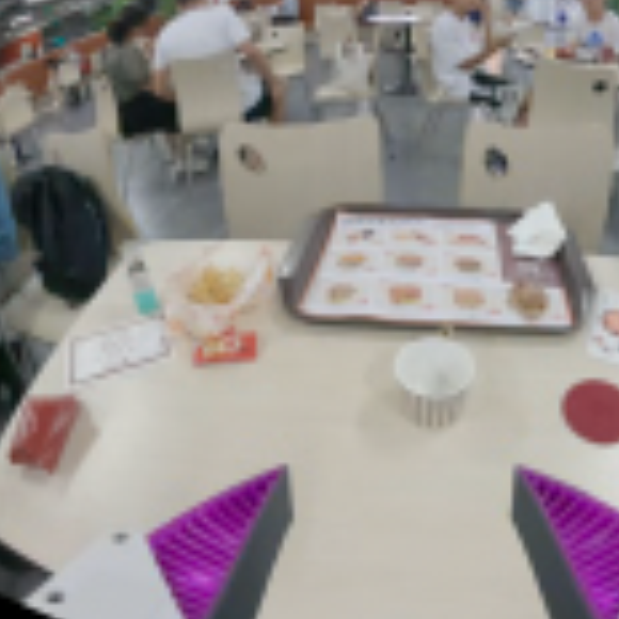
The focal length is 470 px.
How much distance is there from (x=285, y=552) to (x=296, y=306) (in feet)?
1.08

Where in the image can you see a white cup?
(434, 381)

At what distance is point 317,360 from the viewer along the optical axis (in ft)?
1.84

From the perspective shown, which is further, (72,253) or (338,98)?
(338,98)

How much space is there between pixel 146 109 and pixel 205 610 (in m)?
2.73

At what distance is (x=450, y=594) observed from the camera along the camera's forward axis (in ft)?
1.06

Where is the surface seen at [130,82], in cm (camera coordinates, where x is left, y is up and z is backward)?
(102.9, 118.7, -217.0)

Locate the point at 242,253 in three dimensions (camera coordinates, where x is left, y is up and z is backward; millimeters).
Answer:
(112, 91, -763)

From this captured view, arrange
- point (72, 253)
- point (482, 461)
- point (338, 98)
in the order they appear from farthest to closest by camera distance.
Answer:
point (338, 98) → point (72, 253) → point (482, 461)

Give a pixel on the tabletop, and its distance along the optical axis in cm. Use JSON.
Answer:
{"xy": [344, 429], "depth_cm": 47.7}

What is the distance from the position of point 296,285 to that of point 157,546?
556 mm

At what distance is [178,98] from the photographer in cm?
214.6

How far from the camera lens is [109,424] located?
0.52m

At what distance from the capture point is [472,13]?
2.12 meters

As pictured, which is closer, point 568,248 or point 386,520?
point 386,520

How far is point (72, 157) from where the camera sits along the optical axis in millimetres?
1253

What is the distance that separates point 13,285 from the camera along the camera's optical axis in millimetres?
1421

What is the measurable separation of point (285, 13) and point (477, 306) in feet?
19.78

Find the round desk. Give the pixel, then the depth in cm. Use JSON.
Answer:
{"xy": [317, 509], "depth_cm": 41.0}

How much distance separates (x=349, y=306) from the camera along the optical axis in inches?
24.46
